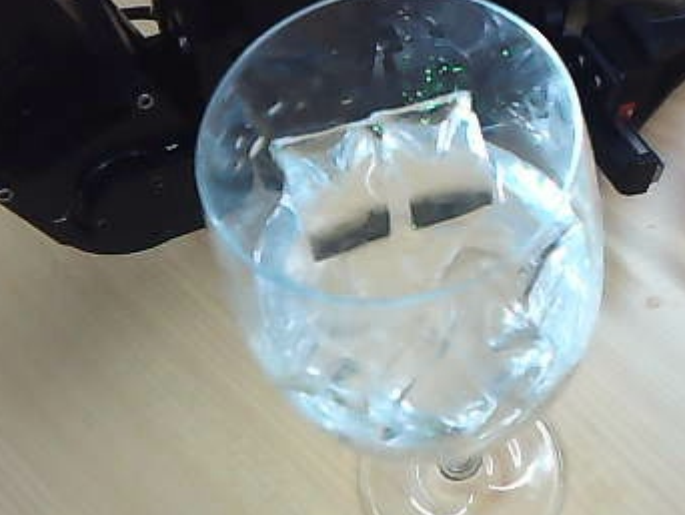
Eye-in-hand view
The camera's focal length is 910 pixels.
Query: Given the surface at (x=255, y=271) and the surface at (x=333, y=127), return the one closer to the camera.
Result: the surface at (x=255, y=271)
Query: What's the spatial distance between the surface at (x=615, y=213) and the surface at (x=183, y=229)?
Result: approx. 17.2 centimeters
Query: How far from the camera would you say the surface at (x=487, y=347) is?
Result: approx. 16.9 centimeters
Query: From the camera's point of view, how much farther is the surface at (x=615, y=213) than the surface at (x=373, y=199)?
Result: approx. 18.5 centimeters
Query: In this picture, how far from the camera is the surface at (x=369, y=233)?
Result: approx. 17.8 centimeters
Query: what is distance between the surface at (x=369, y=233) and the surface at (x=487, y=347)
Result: approx. 3.2 centimeters
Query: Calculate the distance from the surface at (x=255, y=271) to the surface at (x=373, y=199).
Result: approx. 3.4 centimeters
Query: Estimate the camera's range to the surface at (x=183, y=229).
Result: approx. 31.0 centimeters
